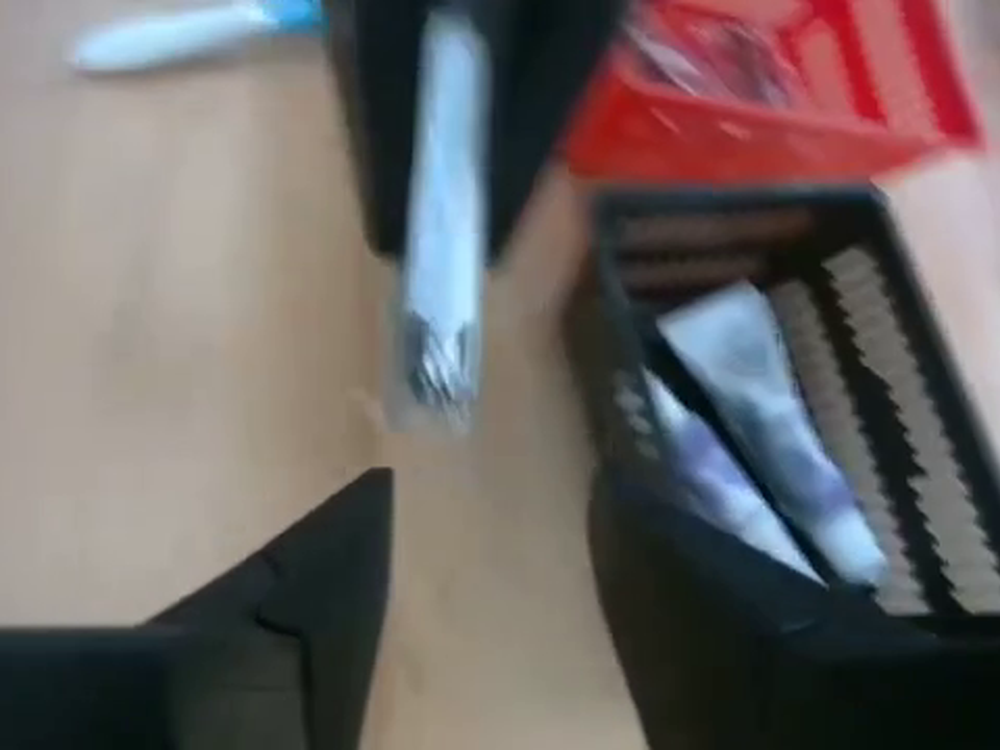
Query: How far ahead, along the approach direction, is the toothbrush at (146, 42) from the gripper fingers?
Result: About 13.7 cm along the axis.
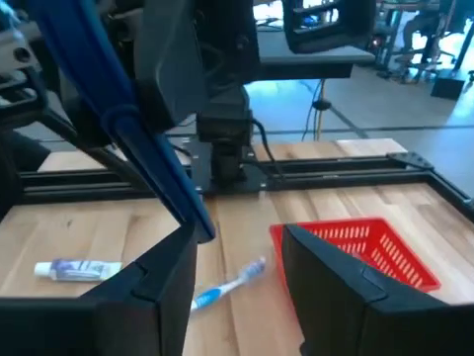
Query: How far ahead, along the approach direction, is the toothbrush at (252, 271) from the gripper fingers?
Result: About 24.0 cm along the axis.
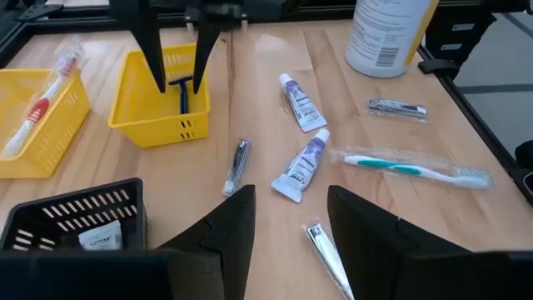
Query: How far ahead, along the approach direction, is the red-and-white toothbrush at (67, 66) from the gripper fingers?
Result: About 26.0 cm along the axis.
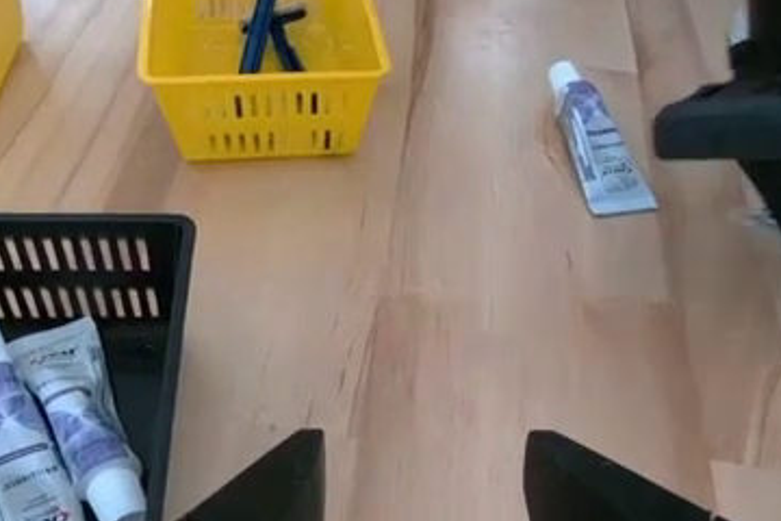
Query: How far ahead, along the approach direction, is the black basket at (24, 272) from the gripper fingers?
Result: About 16.7 cm along the axis.
